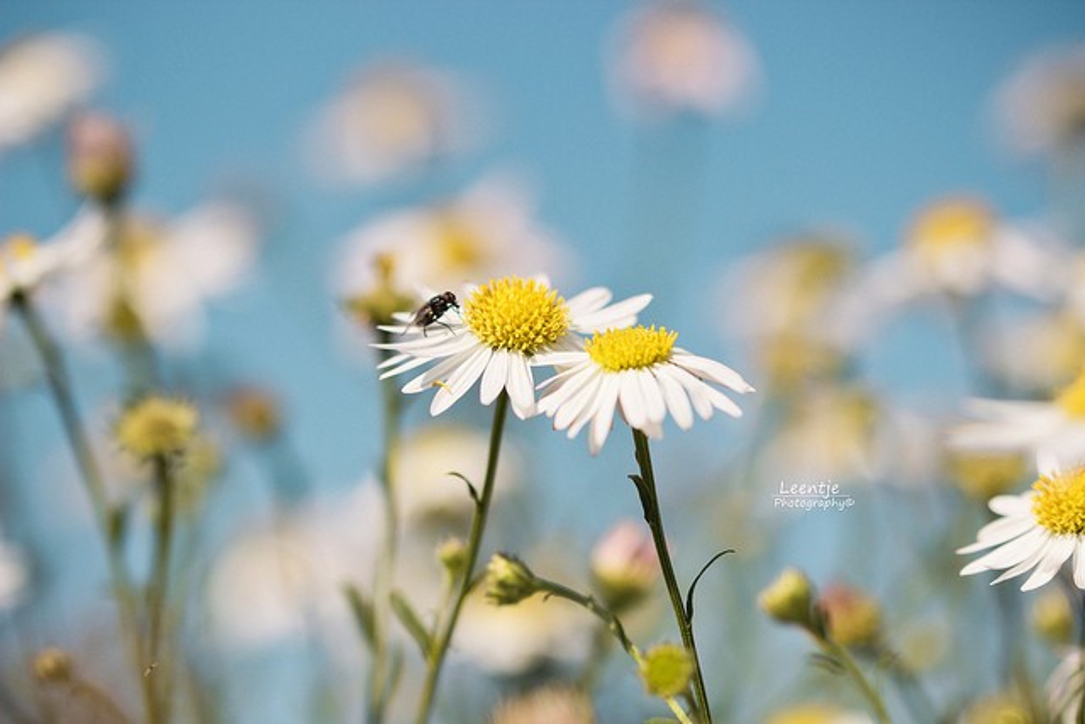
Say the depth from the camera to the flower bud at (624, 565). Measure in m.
0.203
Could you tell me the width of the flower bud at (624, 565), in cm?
0.8
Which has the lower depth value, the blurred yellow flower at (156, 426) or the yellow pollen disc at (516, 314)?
yellow pollen disc
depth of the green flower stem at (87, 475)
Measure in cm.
20.1
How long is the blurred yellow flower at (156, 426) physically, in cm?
1.0
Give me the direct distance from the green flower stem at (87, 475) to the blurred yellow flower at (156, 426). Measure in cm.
1.3
